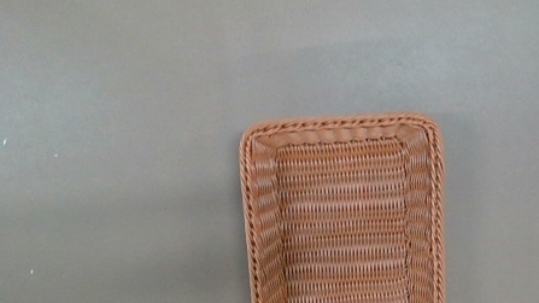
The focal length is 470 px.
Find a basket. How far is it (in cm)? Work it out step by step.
Position in the image: (341, 192)
Edge pixels: (249, 253), (442, 243)
Size in the image = sqrt((442 - 249)**2 + (253 - 243)**2) = 193 px
Physical size ~ 23.9 cm
Distance from the camera = focal length * physical size / size in the image = 470 * 23.9 / 193 = 58.2 cm
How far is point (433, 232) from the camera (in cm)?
56.5
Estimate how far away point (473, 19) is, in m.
0.59
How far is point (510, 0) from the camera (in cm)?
58.2
